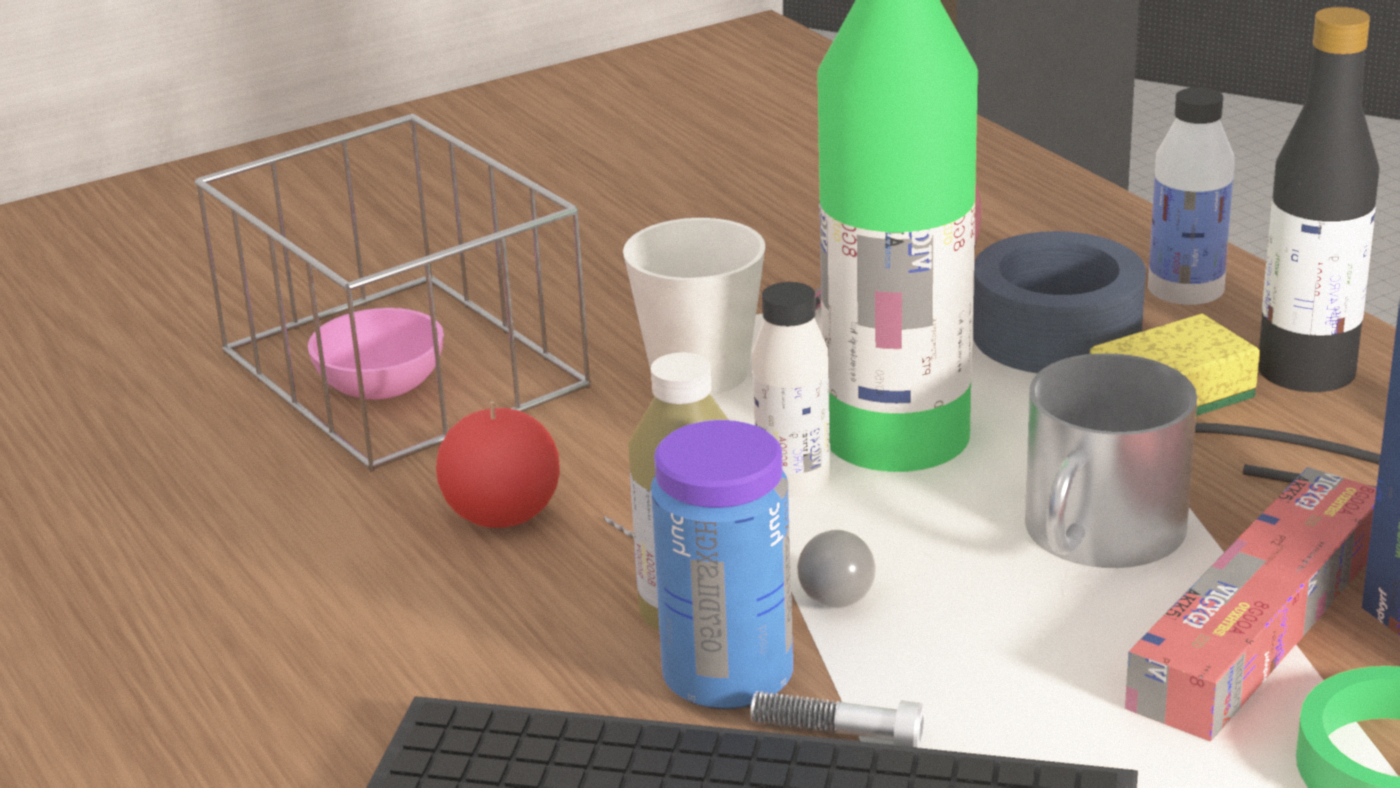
Figure out whether the jar at [722, 563] or the bottle at [1322, 220] is nearer the camera.
Answer:
the jar
Figure out whether point [1079, 70] or point [1199, 620] is nearer the camera.
Answer:
point [1199, 620]
Figure out whether point [853, 260] or point [1022, 205] is nearer the camera.
Answer:
point [853, 260]
Figure out whether point [1267, 21] or point [1039, 403] is nearer the camera.
Answer:
point [1039, 403]
Camera-to-point [653, 582] range? In m, please.
Answer:
1.2 m
